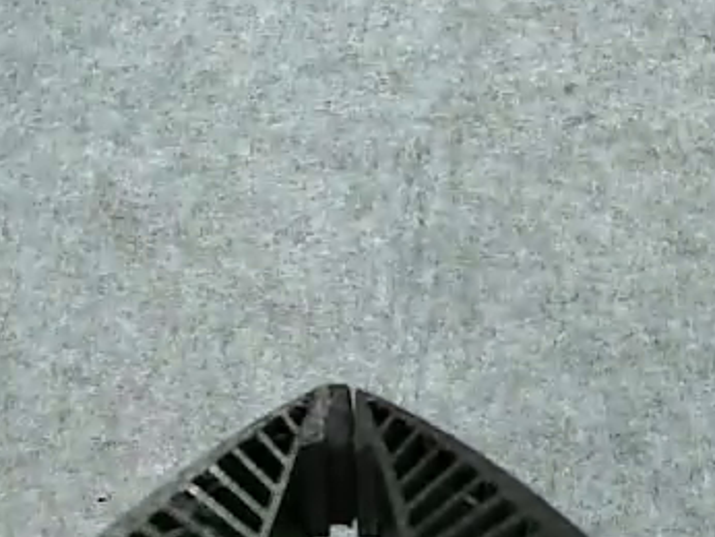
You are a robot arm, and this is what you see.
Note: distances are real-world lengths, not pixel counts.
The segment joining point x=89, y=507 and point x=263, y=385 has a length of 8 cm.
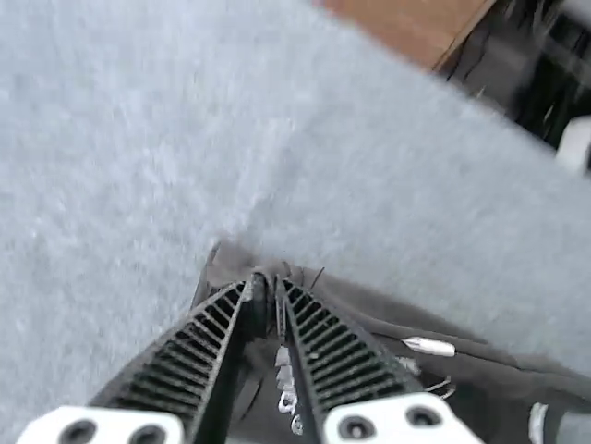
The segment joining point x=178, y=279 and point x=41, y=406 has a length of 13 cm.
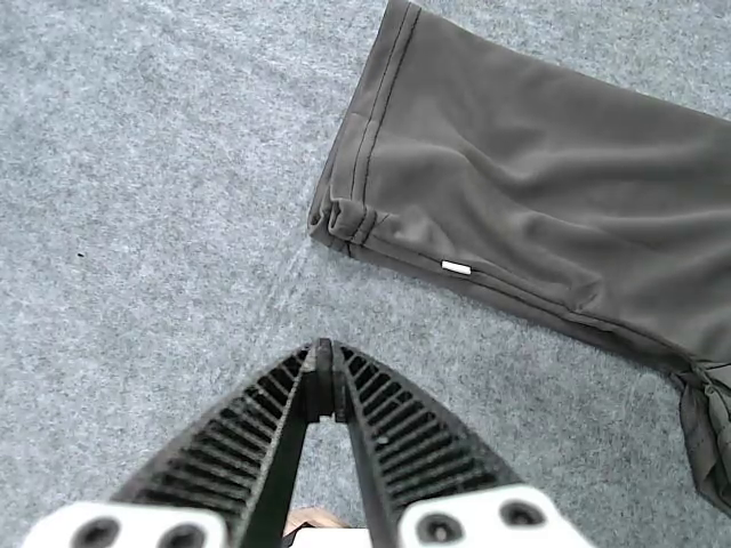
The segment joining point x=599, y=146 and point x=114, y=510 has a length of 29 cm.
